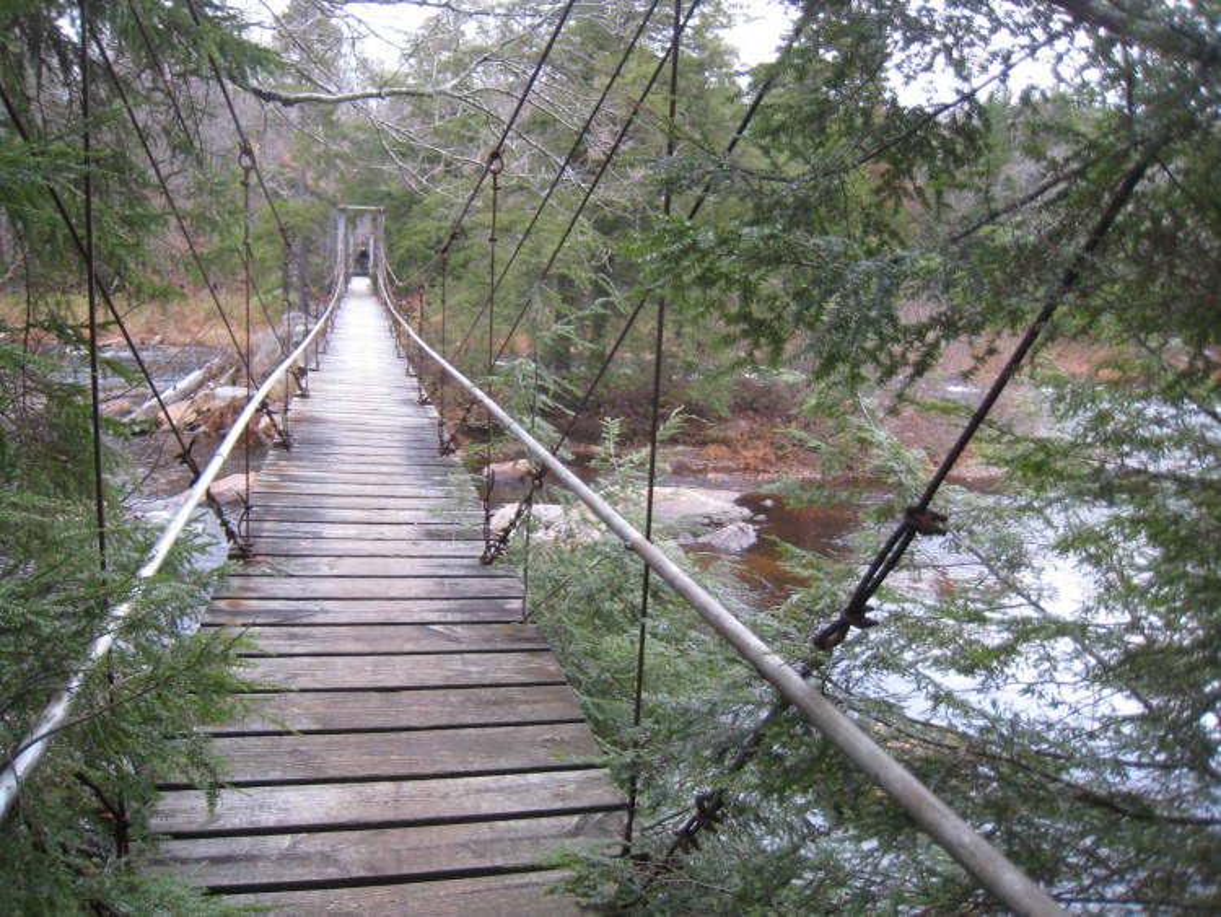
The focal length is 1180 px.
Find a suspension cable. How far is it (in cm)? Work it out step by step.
Position in the image: (912, 515)
Endpoints: (668, 857), (1151, 153)
Span in the image = sqrt((1151 - 668)^2 + (857 - 153)^2) = 854 px
Physical span ≈ 200.9 cm
Depth = focal length * physical span / span in the image = 1180 * 200.9 / 854 = 277.6 cm
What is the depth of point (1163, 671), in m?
2.20
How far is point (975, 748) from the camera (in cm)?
248.1
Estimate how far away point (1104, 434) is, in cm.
242.0
